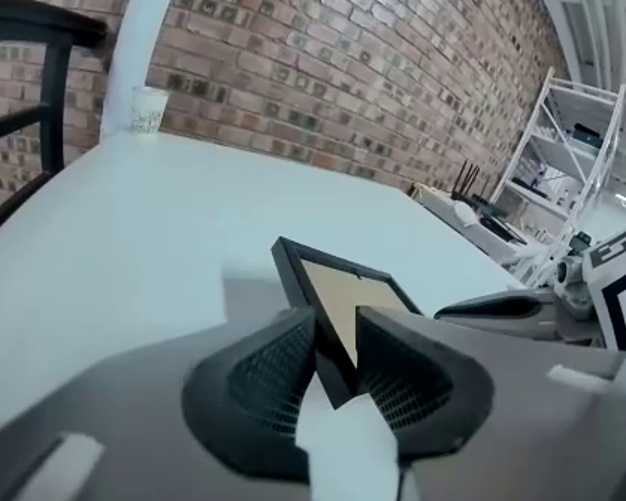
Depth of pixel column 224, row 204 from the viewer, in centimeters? 28.9cm
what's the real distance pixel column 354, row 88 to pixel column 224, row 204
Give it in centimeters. 71.6cm
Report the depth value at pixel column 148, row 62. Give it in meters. 0.373m
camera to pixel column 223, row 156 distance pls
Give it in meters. 0.414m
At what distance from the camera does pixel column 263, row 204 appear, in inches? 12.9in
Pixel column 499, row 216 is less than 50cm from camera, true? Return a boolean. false
